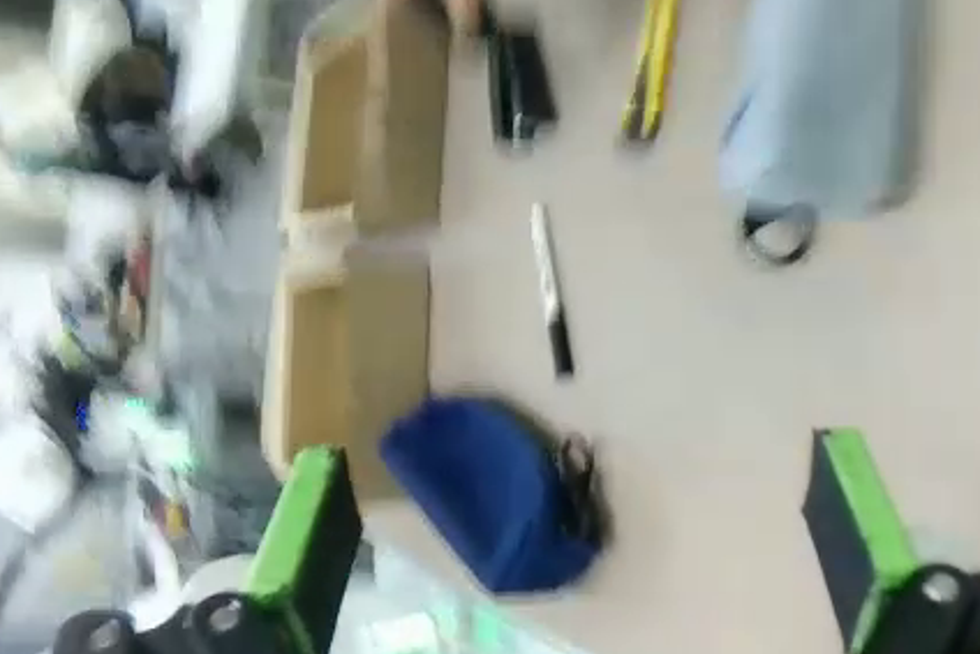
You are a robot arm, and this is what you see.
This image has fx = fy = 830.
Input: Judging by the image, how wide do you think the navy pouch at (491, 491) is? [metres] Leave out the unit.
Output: 0.118
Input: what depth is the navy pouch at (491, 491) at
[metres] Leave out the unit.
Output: 0.593
